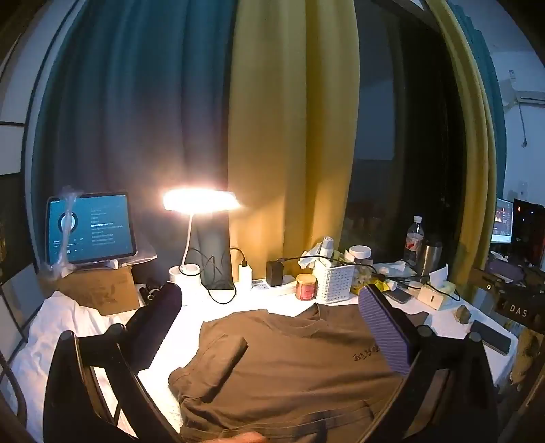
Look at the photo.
Would you say the spot at [393, 95] or the spot at [202, 300] is farther from the camera?

The spot at [393, 95]

Do you think the spot at [389, 338] or the spot at [149, 105] is closer to the camera?

The spot at [389, 338]

How much distance separates the camera from the spot at [138, 161]?

Roughly 41.8 centimetres

